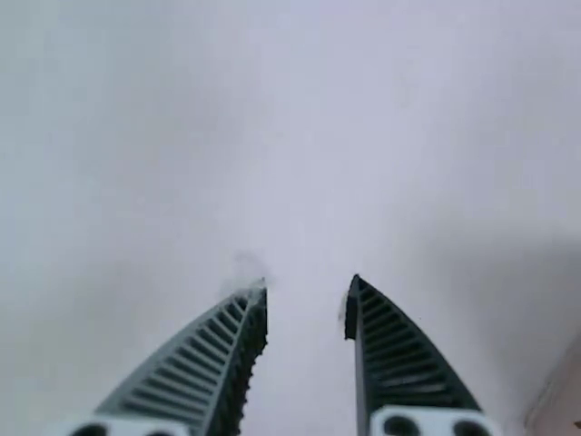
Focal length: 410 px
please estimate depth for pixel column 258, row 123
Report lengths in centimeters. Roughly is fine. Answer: 25 cm
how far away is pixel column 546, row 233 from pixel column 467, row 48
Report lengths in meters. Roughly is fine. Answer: 0.12 m
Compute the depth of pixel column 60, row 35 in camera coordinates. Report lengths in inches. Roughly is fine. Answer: 11 in
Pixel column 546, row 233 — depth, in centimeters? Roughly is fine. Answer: 23 cm
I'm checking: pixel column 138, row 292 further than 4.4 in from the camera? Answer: yes
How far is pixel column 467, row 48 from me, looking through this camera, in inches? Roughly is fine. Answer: 10 in
